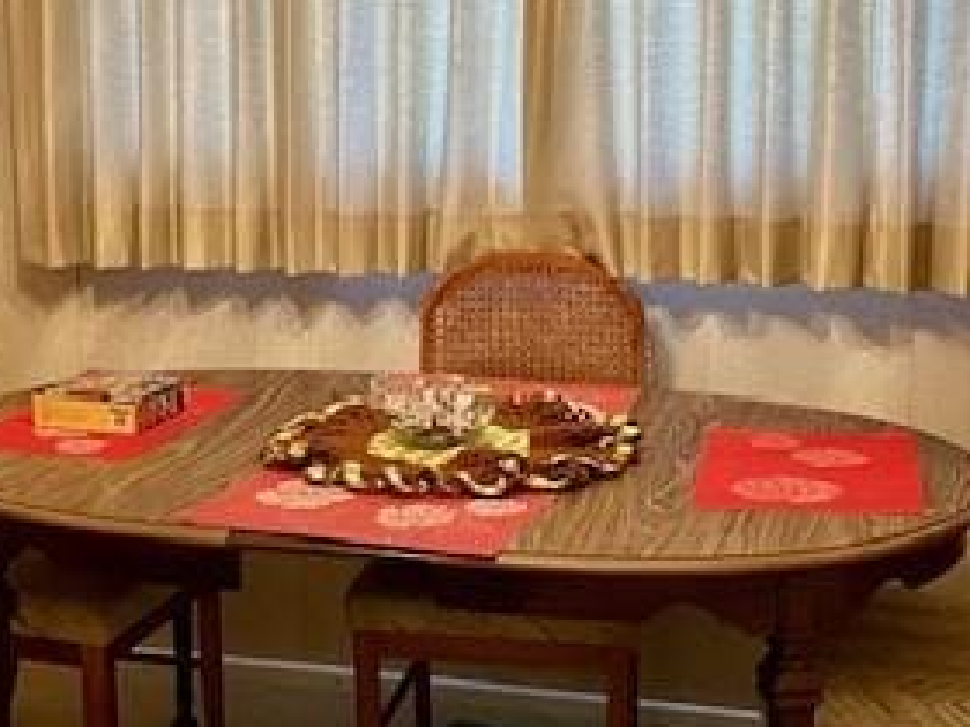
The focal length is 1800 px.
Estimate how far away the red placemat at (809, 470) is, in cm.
285.2
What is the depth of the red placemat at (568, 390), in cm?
337.3
